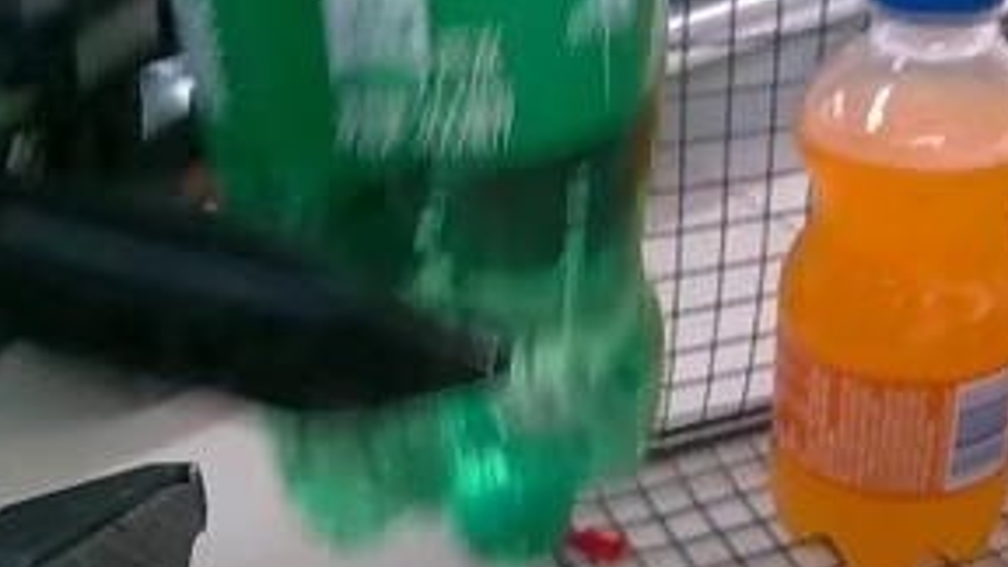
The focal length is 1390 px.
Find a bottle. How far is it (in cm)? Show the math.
Position in the image: (411, 40)
Edges: (194, 73), (659, 73)
Apparent size = 659 - 194 = 465 px
True size ≈ 5.8 cm
Distance = focal length · true size / apparent size = 1390 · 5.8 / 465 = 17.3 cm
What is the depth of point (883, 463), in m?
0.32
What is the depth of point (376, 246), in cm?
17.3
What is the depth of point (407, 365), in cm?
17.3
